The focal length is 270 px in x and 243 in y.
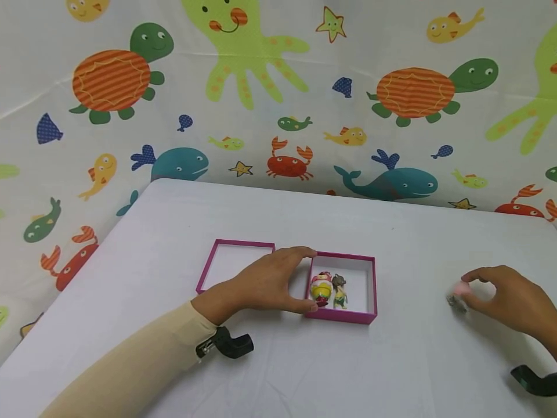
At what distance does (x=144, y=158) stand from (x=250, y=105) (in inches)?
11.49

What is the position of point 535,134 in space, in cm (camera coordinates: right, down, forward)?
(51.1, -16.6, 48.0)

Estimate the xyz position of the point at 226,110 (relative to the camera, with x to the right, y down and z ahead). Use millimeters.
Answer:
(-122, -260, 669)

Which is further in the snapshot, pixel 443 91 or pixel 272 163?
pixel 272 163

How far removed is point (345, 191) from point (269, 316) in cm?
47.9

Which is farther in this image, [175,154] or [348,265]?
[175,154]

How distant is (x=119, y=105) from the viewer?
59.1 centimetres

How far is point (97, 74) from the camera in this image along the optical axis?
1.744 ft

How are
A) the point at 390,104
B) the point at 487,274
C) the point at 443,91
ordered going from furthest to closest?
the point at 390,104 → the point at 443,91 → the point at 487,274

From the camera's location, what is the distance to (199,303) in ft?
1.29

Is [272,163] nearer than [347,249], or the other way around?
[347,249]

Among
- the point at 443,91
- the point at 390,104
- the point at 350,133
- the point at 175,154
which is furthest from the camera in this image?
the point at 175,154

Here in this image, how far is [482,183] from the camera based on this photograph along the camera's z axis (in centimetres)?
59.6

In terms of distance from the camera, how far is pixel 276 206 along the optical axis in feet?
2.22

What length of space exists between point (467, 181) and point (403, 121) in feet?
0.78

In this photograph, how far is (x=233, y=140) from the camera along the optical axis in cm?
73.2

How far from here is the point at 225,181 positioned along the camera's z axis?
2.709 ft

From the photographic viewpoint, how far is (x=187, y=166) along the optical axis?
2.551 feet

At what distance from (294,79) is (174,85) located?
0.26 meters

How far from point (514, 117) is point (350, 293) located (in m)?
0.49

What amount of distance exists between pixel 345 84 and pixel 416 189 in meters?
0.35

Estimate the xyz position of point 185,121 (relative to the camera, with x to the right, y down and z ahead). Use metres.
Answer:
(-0.216, -0.230, 0.678)

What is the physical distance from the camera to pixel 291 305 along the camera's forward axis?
16.15 inches
